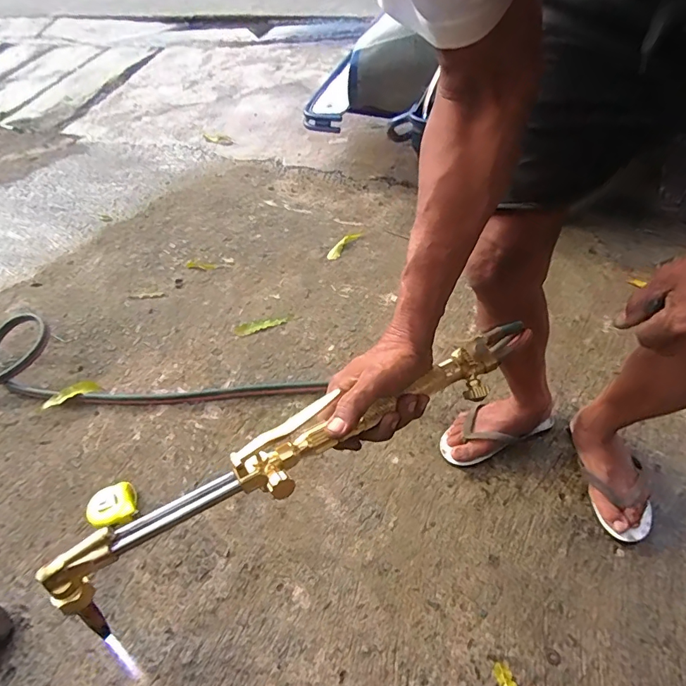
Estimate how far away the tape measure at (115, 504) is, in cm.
78.0
